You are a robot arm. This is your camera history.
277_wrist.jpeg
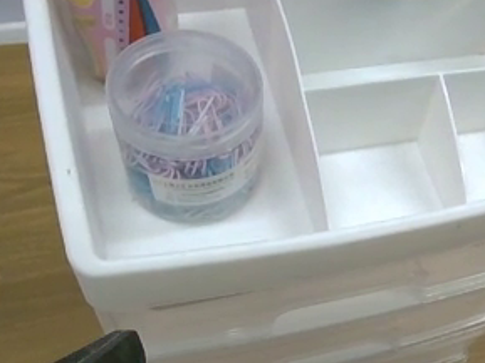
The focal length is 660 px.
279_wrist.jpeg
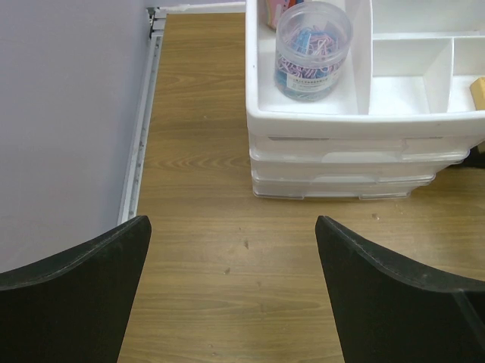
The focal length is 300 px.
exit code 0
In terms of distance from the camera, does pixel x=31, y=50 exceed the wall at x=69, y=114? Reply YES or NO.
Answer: NO.
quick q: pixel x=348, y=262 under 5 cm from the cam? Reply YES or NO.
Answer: NO.
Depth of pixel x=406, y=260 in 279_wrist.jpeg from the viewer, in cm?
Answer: 8.9 cm.
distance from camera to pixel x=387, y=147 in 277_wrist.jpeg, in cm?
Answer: 31.3 cm.
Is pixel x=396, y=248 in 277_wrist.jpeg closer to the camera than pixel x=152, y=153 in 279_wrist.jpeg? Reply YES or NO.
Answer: YES.
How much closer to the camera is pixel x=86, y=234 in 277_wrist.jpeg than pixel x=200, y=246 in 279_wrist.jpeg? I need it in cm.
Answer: 19.0 cm.
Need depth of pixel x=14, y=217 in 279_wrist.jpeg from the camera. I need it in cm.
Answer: 29.7 cm.
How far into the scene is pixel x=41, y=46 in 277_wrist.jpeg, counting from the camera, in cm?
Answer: 26.8 cm.
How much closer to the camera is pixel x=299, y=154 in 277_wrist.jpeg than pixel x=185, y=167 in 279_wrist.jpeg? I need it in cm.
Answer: 19.1 cm.
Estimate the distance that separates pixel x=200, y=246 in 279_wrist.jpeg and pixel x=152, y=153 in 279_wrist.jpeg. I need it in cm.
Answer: 17.6 cm.
